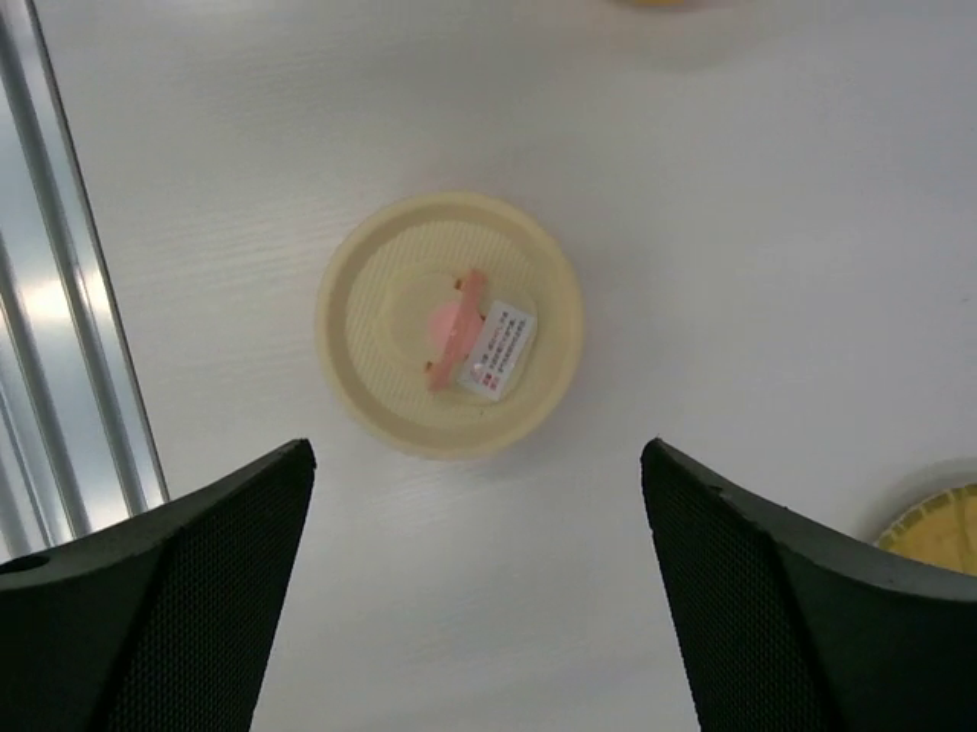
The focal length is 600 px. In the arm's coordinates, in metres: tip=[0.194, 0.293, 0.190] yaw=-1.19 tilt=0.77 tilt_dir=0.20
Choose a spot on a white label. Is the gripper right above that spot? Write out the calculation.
White label: at (486, 372)
Going straight down, the gripper lands at: (431, 384)
Gap right in the image: about 0.023 m
Gap up in the image: about 0.006 m
Image right, in the arm's axes = (cos(yaw), sin(yaw)) = (cos(-1.19), sin(-1.19)) = (0.372, -0.928)
Image up, in the arm's axes = (-sin(yaw), cos(yaw)) = (0.928, 0.372)
Move = gap right * image right + gap up * image up = 0.023 * (0.372, -0.928) + 0.006 * (0.928, 0.372) = (0.014, -0.019) m
Goal = tip + move = (0.194, 0.293) + (0.014, -0.019) = (0.208, 0.274) m
Length of the move = sqrt(0.014^2 + (-0.019)^2) = 0.024 m
Lined up (within 0.02 m)? 0.024 >= 0.02, so no
